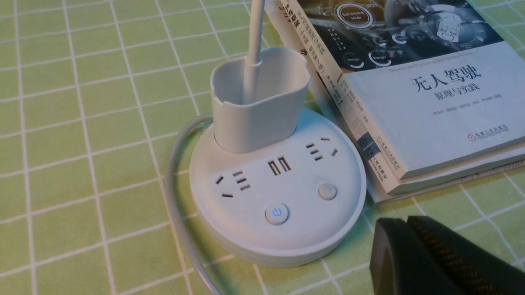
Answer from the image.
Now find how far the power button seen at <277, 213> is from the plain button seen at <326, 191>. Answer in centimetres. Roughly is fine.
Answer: 4 centimetres.
